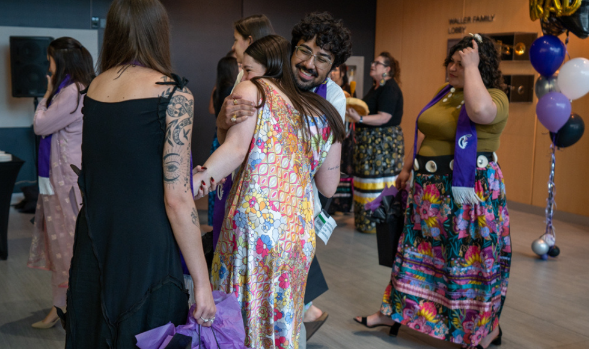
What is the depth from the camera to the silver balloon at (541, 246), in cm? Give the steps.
Opposite edges: (531, 247), (549, 247)
True size across the view: about 15.8 cm
Size in pixels = 549 - 531 = 18 px
Focal length: about 540 px
Distance from the camera = focal length * true size / size in pixels = 540 * 15.8 / 18 = 474.0 cm
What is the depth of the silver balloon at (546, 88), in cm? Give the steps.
Opposite edges: (534, 89), (559, 89)
True size across the view: about 21.8 cm
Size in pixels = 559 - 534 = 25 px
Distance from the camera = focal length * true size / size in pixels = 540 * 21.8 / 25 = 470.9 cm
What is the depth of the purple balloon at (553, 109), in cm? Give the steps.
Opposite edges: (566, 97), (541, 123)
True size across the view: about 30.9 cm
Size in pixels = sqrt((566 - 541)^2 + (123 - 97)^2) = 36 px
Distance from the camera = focal length * true size / size in pixels = 540 * 30.9 / 36 = 463.5 cm
